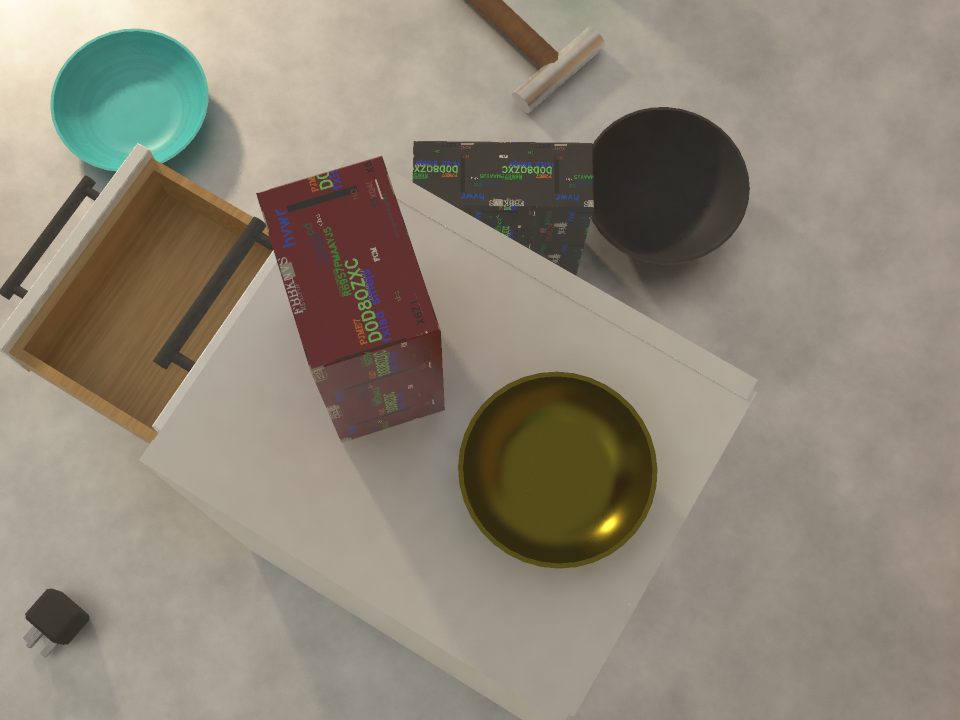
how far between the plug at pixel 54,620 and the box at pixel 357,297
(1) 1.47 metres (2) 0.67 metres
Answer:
(2)
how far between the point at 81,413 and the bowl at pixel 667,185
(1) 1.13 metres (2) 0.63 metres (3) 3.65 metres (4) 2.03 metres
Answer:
(2)
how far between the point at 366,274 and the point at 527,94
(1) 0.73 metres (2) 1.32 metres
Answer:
(1)
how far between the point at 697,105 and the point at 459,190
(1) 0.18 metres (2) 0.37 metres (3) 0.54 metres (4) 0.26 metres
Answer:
(2)
